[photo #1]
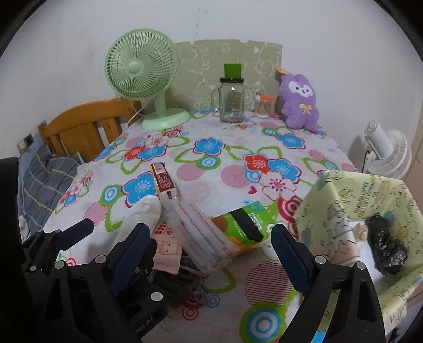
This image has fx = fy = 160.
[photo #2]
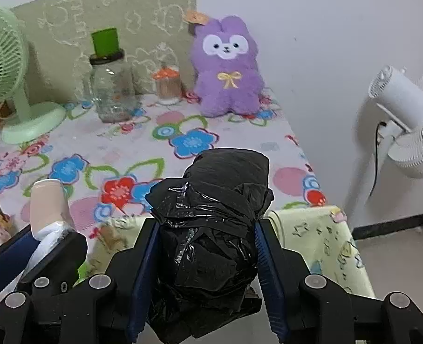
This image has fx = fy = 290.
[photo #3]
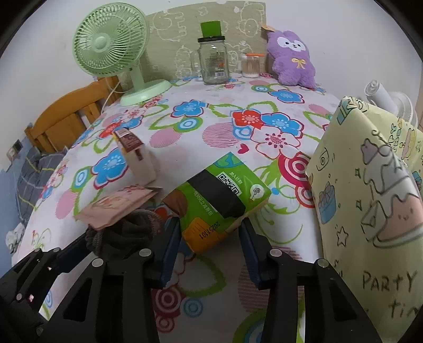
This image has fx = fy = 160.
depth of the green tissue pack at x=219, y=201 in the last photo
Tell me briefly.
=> Approximately 11.0 cm.
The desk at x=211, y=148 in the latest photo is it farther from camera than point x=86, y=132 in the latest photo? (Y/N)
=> N
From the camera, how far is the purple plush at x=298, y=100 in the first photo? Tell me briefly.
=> It's roughly 40.6 cm from the lens.
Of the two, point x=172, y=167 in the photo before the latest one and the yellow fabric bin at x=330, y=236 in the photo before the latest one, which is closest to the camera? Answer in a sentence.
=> The yellow fabric bin at x=330, y=236 in the photo before the latest one is in front.
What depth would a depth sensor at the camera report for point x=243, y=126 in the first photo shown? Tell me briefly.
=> I'd say 45.2 cm.
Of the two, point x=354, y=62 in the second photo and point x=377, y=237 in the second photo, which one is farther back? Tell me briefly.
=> Point x=377, y=237 in the second photo, I'd say.
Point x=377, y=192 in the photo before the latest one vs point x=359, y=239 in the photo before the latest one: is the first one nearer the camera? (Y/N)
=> Y
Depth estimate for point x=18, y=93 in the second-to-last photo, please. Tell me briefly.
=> Estimated at 51.5 cm.
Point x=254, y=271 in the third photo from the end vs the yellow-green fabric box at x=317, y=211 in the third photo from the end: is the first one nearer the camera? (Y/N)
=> N
